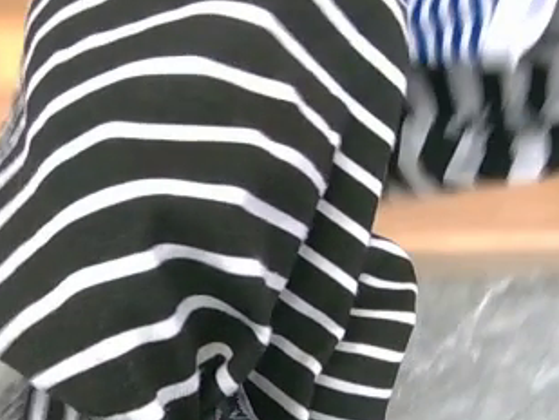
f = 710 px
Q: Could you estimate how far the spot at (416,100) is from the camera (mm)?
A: 480 mm.
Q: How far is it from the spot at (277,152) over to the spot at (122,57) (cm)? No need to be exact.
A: 3 cm.
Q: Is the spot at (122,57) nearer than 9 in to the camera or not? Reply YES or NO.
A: YES.
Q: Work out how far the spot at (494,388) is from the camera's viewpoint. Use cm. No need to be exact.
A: 51 cm.
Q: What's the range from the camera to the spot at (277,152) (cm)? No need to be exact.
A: 12 cm.
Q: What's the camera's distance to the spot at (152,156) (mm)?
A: 119 mm.
